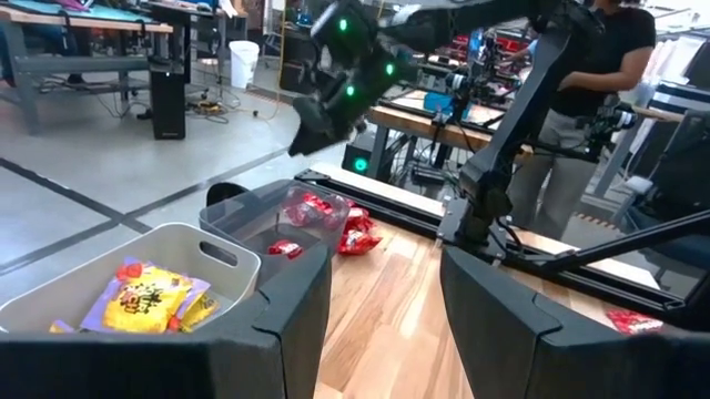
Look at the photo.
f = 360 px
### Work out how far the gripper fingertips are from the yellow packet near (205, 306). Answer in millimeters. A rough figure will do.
367 mm

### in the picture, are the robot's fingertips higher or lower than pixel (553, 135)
lower

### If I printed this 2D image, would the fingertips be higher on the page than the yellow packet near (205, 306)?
yes

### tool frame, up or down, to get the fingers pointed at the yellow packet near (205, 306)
down

